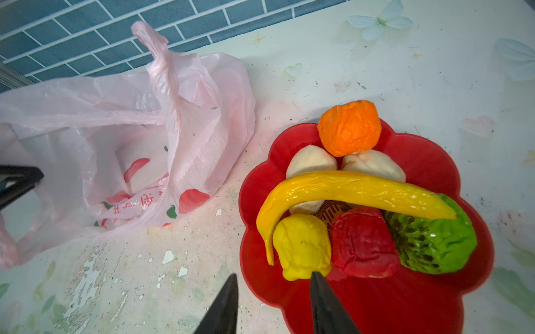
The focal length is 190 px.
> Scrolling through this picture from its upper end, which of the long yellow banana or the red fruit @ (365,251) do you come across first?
The long yellow banana
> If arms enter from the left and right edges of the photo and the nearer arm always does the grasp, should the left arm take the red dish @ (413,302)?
No
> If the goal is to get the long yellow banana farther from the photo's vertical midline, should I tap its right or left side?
Left
